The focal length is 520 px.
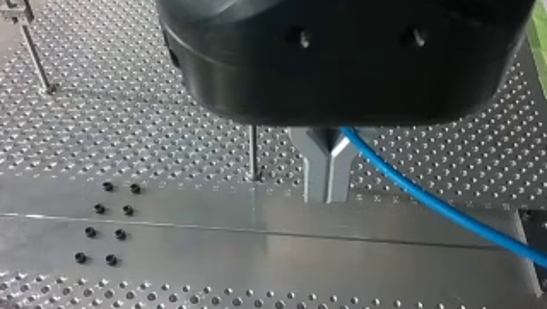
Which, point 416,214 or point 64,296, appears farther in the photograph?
point 416,214

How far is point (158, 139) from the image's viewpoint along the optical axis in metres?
0.631

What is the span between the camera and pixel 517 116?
66.3 cm

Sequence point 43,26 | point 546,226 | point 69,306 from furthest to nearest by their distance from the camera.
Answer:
point 43,26
point 546,226
point 69,306

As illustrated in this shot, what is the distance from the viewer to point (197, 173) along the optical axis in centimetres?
59.5

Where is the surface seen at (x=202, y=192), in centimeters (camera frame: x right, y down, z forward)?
(-7.9, 4.2, 57.7)

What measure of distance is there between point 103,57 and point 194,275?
379 millimetres

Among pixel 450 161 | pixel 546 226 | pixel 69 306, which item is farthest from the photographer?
pixel 450 161

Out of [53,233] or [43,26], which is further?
[43,26]

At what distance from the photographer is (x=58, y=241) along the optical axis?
1.744 ft

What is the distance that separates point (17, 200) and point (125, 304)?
7.22 inches

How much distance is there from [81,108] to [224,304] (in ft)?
1.091

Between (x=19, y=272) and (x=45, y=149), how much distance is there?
0.163 m

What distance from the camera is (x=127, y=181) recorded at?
58.6 centimetres

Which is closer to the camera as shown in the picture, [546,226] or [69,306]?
[69,306]

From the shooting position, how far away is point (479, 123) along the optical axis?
655 mm

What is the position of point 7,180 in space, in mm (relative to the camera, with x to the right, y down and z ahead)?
(-294, 29, 585)

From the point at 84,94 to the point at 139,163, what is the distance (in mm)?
147

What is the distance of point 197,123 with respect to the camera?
649mm

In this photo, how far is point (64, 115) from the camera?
0.656m

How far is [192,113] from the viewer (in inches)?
26.08

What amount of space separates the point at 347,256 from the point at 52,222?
1.012 ft

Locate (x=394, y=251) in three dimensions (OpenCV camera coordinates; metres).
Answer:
(0.123, 0.099, 0.526)
